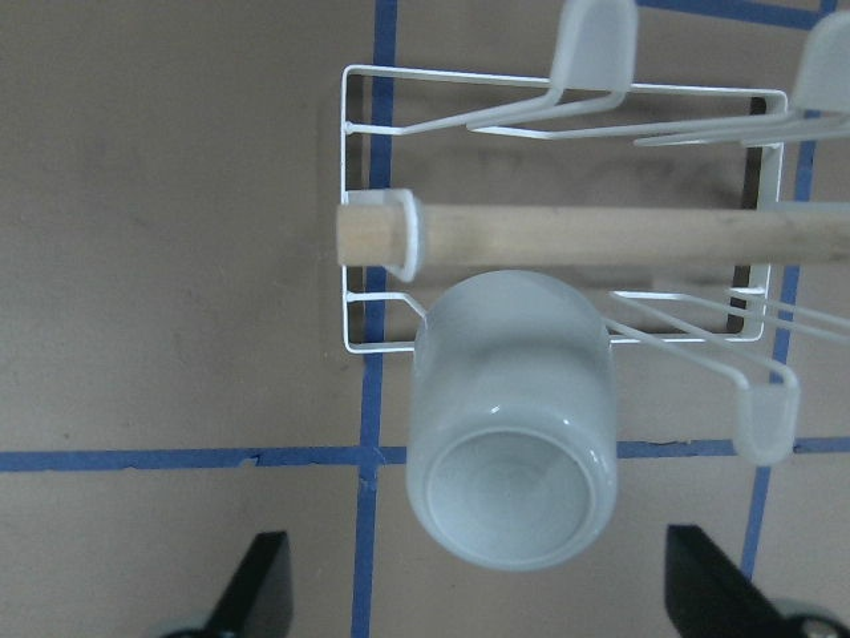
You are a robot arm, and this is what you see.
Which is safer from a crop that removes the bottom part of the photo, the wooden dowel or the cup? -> The wooden dowel
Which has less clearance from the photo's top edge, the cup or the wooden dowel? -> The wooden dowel
